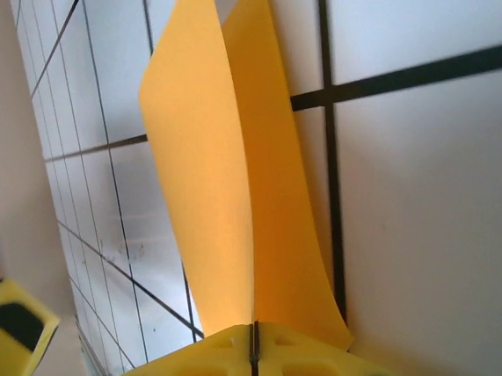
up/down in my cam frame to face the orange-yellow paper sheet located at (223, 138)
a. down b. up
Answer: b
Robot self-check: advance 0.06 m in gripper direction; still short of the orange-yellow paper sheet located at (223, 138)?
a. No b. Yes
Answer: a
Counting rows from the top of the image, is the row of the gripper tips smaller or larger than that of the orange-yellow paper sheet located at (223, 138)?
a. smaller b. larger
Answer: b
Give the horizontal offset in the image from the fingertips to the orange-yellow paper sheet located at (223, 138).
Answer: Left 0.009 m
